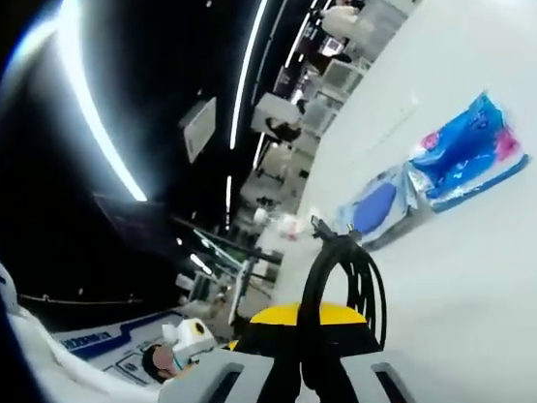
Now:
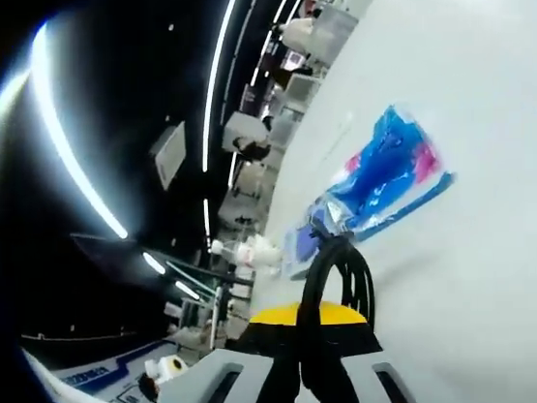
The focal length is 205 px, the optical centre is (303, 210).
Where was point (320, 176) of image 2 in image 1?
[380, 154]
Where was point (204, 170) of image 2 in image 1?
[231, 148]
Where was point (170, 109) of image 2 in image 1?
[202, 84]
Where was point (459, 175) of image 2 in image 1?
[534, 158]
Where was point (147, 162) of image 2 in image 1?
[175, 133]
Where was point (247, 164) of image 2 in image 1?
[274, 145]
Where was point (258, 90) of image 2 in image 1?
[293, 73]
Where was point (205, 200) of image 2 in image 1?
[229, 177]
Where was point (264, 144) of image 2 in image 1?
[295, 127]
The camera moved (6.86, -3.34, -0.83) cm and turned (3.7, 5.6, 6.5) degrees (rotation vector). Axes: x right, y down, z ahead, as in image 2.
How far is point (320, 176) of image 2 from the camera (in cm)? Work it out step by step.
Match in image 1: (380, 154)
Lens distortion: too large to triangulate
Estimated depth ≈ 40.7 cm
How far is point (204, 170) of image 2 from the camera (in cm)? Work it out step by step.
Match in image 1: (231, 148)
Lens distortion: too large to triangulate
Estimated depth ≈ 496.0 cm
